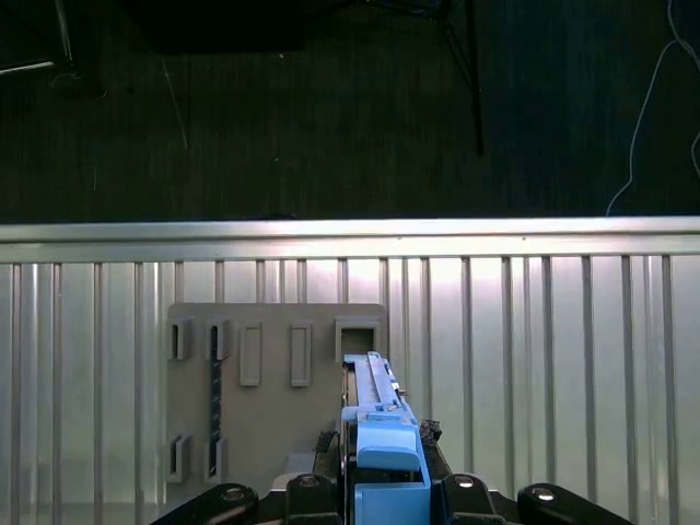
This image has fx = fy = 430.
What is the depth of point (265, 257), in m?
0.42
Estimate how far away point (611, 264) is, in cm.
42.3
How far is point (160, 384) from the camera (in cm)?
41.3
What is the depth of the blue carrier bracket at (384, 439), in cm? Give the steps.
True size ~ 1.8 cm
Opposite edges: (356, 443), (419, 435)
Size in the image = sqrt((419 - 356)**2 + (443 - 435)**2) = 64 px
Distance = focal length * true size / size in the image = 430 * 1.8 / 64 = 12.1 cm
